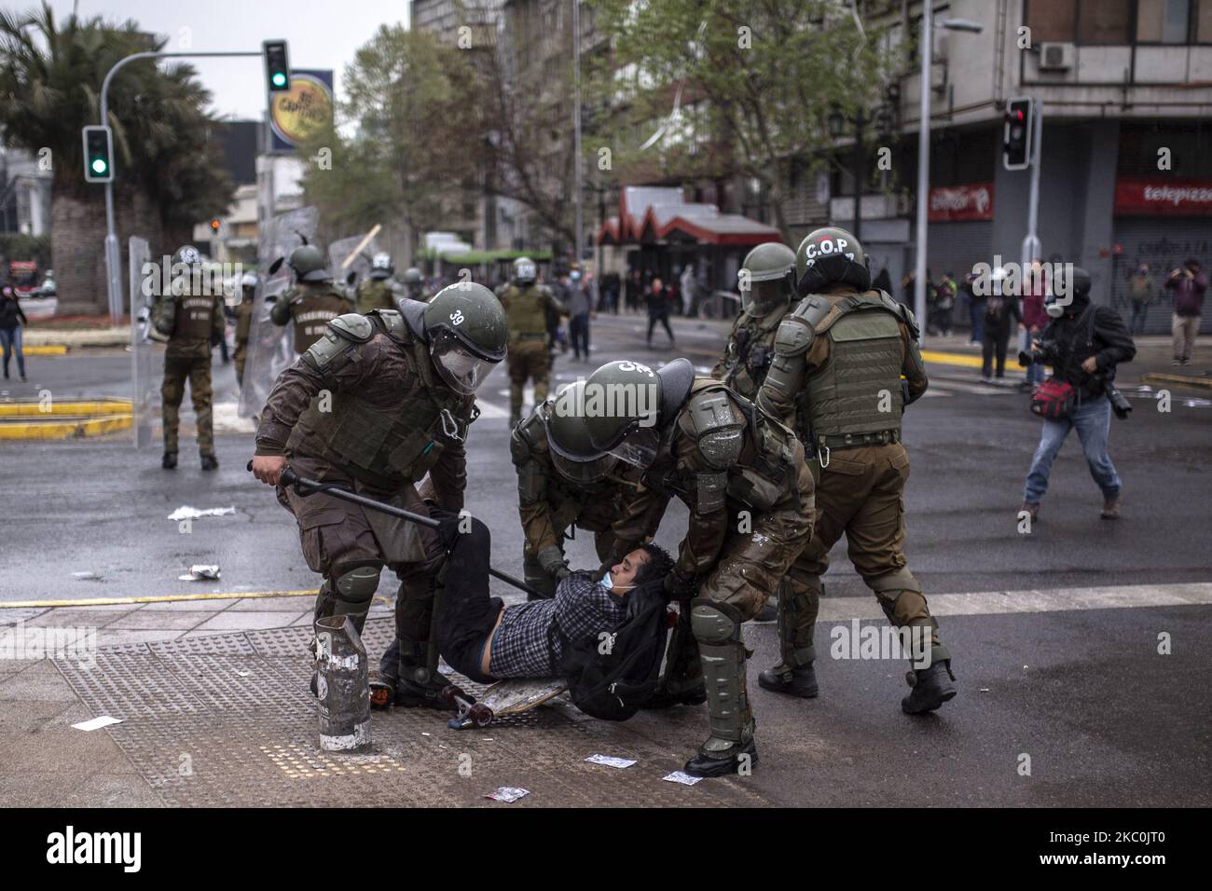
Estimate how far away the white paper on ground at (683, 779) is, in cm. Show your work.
Edge pixels: (666, 775), (700, 781)
Physical span ≈ 12.2 cm
Apparent span = √((700 - 666)² + (781 - 775)²) = 35 px
Focal length ≈ 1220 px
Depth = focal length × physical span / apparent span = 1220 × 12.2 / 35 = 425.3 cm
